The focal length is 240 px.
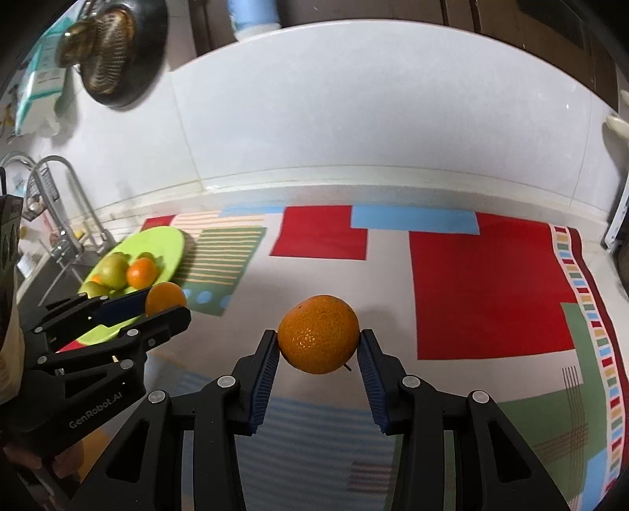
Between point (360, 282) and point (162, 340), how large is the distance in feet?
0.562

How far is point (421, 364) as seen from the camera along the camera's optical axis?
15.7 centimetres

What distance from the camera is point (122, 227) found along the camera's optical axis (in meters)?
0.416

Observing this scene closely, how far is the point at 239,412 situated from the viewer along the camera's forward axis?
2.51 inches

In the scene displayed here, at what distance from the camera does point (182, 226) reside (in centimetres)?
33.4

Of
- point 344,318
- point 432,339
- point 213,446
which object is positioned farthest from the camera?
point 432,339

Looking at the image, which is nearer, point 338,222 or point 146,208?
point 338,222

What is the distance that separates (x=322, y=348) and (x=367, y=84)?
26.1 cm

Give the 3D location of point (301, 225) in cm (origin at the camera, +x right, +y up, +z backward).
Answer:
(-1.9, 5.3, -28.7)

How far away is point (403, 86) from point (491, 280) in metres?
0.223

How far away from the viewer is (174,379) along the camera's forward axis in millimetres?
165

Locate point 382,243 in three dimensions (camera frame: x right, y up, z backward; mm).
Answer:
(70, 29, -255)

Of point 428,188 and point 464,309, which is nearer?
point 464,309

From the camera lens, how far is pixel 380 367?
0.082 metres

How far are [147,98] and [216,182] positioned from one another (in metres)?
0.193

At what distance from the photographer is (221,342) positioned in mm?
191

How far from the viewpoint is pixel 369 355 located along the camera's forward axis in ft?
0.297
